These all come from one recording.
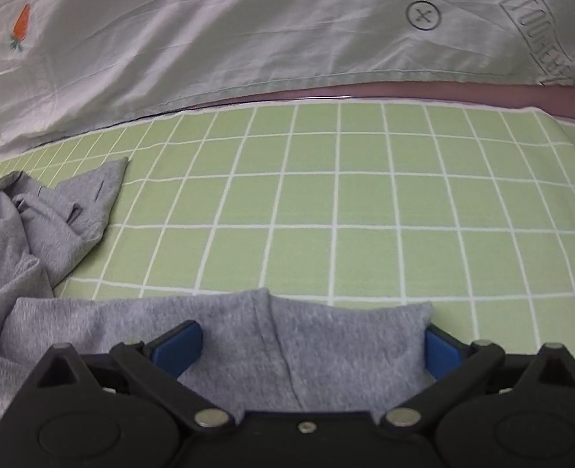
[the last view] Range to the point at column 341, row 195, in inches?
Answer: 7.7 inches
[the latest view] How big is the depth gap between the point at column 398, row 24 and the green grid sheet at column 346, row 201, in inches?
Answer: 1.9 inches
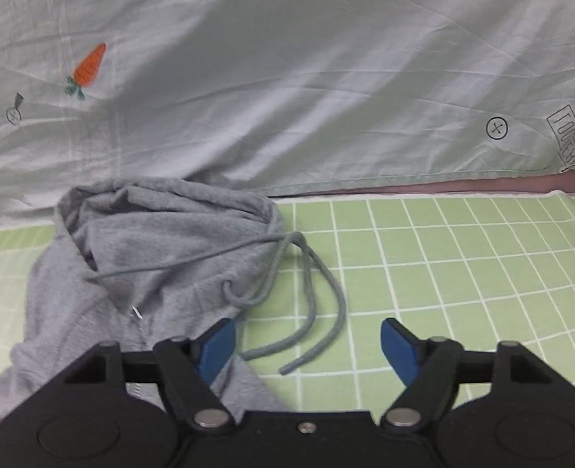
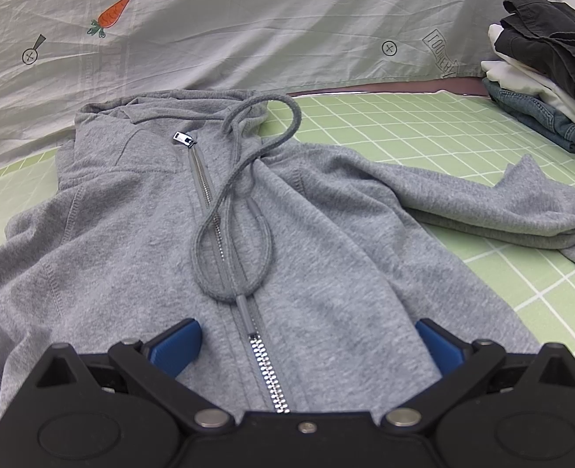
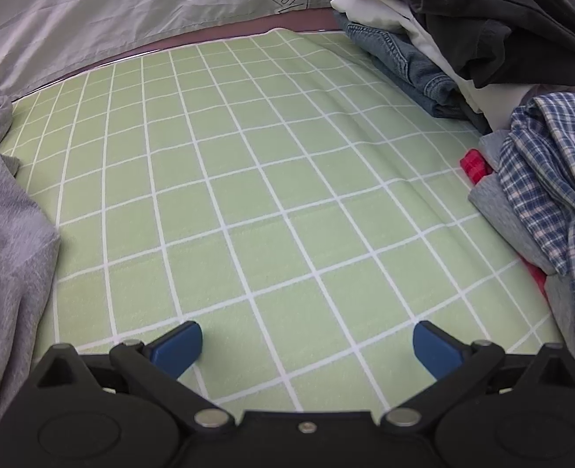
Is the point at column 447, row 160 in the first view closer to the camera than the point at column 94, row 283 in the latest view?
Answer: no
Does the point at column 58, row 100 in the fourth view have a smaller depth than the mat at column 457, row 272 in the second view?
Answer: no
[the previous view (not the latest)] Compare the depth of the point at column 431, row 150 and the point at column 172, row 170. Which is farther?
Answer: the point at column 431, row 150
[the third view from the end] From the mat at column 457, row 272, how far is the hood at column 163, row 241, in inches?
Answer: 10.1 inches
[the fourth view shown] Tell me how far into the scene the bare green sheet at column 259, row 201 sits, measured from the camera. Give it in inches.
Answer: 8.2 inches
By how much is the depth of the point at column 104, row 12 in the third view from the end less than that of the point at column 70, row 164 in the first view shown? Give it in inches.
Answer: 2.8 inches
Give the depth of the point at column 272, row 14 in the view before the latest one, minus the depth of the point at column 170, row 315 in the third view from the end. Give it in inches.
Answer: 8.1 inches
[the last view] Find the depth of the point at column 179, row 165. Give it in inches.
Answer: 8.9 inches
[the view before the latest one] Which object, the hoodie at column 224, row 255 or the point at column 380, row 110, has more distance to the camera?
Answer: the point at column 380, row 110
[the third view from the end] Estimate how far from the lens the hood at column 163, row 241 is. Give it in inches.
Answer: 10.8 inches
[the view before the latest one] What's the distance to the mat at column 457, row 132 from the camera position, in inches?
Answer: 14.9 inches
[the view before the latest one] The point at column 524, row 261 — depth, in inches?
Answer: 7.4 inches
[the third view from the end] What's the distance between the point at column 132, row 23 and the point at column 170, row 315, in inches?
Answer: 10.5 inches
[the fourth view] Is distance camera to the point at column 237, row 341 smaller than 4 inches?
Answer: no
